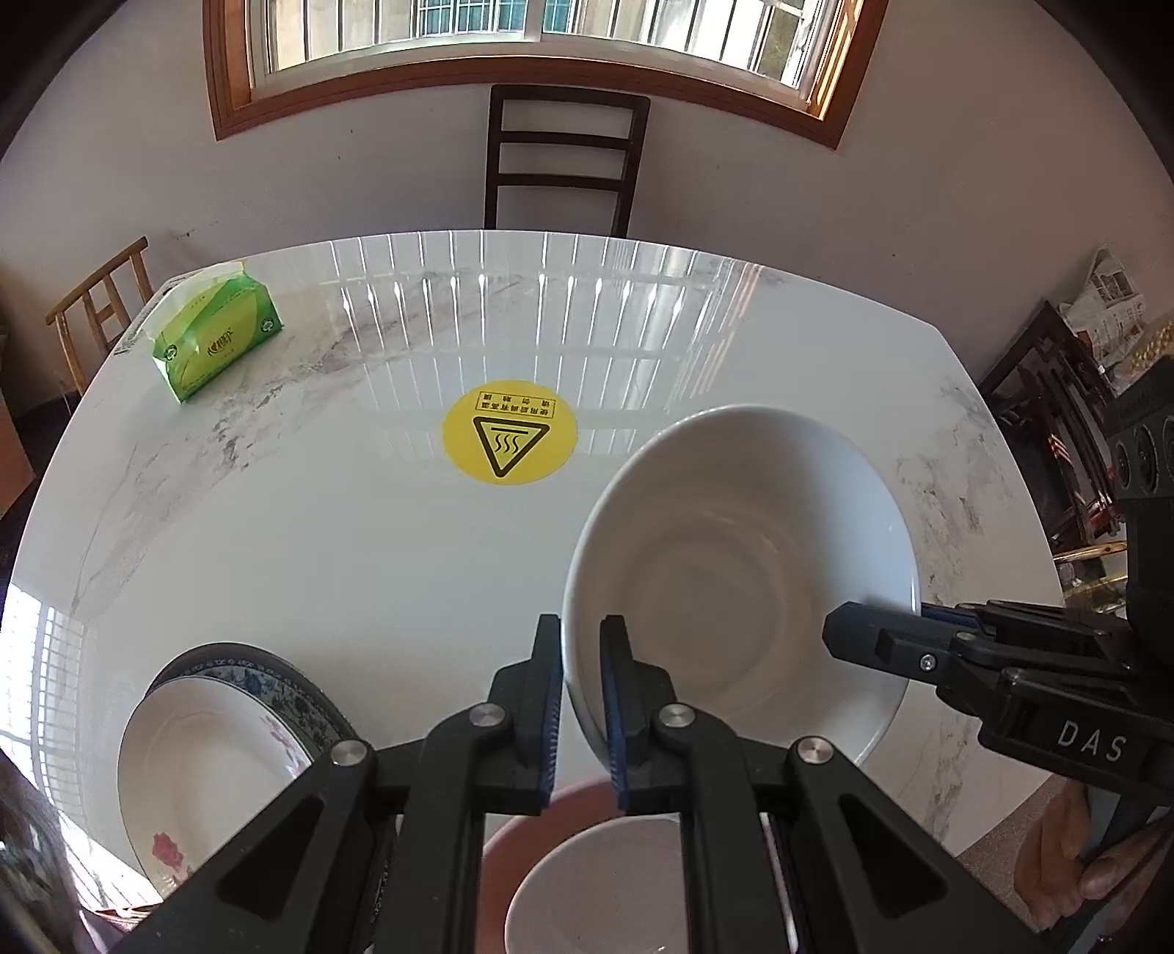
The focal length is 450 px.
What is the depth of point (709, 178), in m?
0.859
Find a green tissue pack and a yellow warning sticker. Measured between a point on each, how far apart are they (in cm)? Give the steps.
Green tissue pack: at (230, 316), depth ≈ 30.1 cm
Yellow warning sticker: at (511, 432), depth ≈ 32.5 cm
Offset across the image ≈ 30.7 cm
Depth offset = 32.5 - 30.1 = 2.4 cm
Total distance = √(offset across the image² + depth offset²) = √(30.7² + 2.4²) = 30.8 cm
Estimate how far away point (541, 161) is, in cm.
80.7
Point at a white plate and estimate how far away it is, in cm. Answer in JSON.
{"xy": [748, 521], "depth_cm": 15.7}
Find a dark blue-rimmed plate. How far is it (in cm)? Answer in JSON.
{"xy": [254, 671], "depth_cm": 19.6}
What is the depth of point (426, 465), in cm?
30.3
